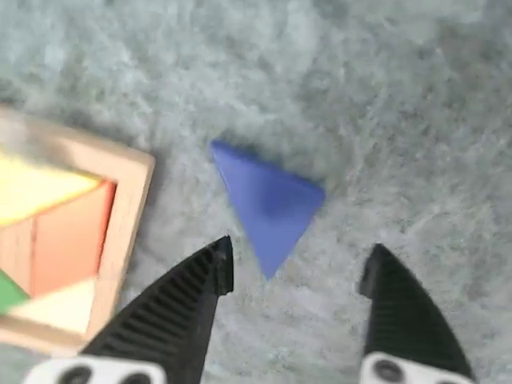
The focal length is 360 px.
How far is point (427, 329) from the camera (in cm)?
8.6
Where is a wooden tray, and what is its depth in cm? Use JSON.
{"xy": [131, 193], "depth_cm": 13.2}
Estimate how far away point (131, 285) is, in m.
0.167
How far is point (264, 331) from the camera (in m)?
0.179
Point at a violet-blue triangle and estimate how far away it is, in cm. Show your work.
Location: (267, 199)
Opposite edges: (235, 211), (306, 179)
Span in pixels = sqrt((306 - 235)**2 + (211 - 179)**2) = 78 px
Actual span ~ 3.0 cm
Depth = focal length * actual span / span in pixels = 360 * 3.0 / 78 = 13.8 cm
